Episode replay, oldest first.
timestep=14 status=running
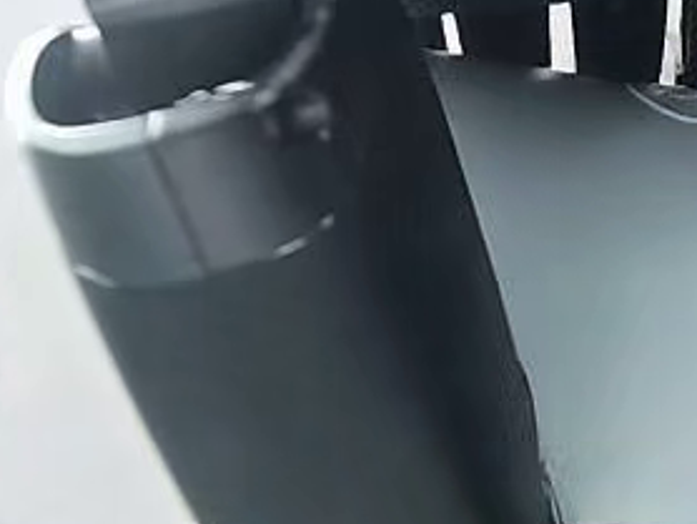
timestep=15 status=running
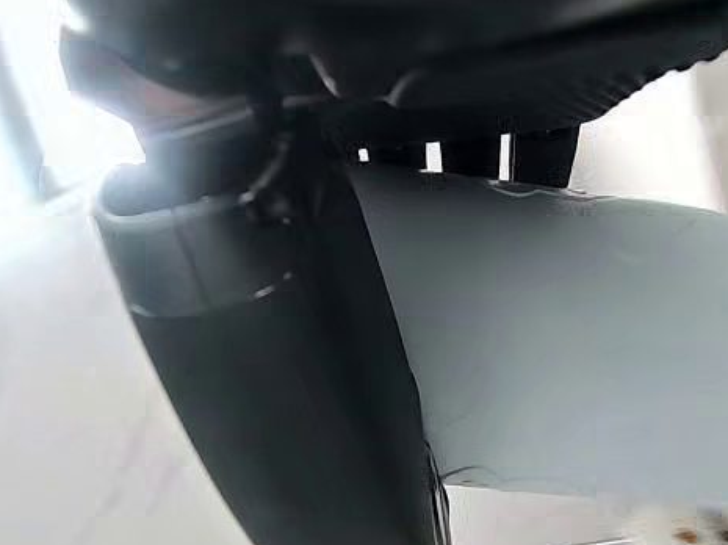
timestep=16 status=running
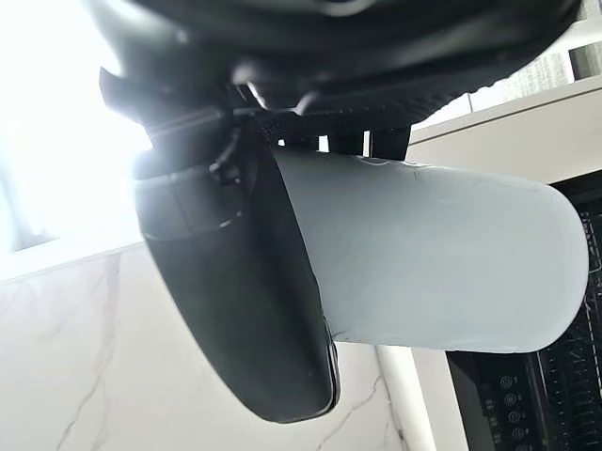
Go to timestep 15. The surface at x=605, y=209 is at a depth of 8.9 centimetres.
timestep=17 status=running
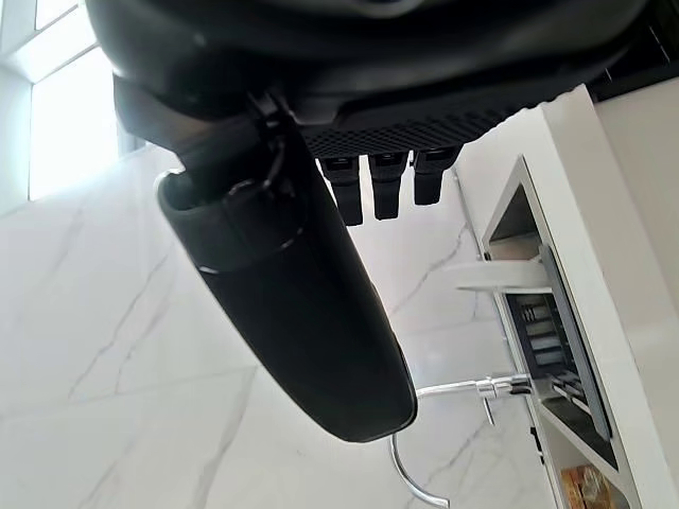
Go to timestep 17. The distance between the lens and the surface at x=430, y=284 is 82.7 centimetres.
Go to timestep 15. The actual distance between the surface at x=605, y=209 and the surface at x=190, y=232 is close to 7.4 centimetres.
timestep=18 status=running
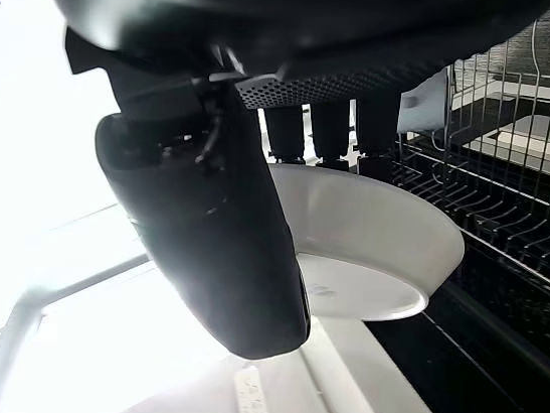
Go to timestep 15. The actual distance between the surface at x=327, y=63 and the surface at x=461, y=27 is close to 1.5 centimetres.
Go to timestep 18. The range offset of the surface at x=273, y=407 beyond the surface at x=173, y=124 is 73.4 centimetres.
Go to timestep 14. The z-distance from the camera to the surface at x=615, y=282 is 9.4 centimetres.
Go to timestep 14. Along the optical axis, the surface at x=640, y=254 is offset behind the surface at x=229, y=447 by 2.5 centimetres.
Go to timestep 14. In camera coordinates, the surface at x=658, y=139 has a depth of 9.7 centimetres.
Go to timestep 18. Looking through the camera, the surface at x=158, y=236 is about 6.2 centimetres away.
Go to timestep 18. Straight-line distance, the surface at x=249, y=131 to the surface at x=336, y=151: 9.5 centimetres.
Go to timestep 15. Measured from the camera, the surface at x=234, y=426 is 6.6 centimetres away.
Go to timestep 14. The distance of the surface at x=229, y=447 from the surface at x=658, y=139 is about 6.7 centimetres.
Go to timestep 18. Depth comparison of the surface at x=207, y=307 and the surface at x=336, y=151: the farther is the surface at x=336, y=151.
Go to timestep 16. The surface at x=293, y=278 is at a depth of 6.5 centimetres.
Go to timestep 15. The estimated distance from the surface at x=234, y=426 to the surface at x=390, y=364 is 2.4 centimetres.
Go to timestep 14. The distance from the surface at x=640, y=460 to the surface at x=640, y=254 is 2.7 centimetres.
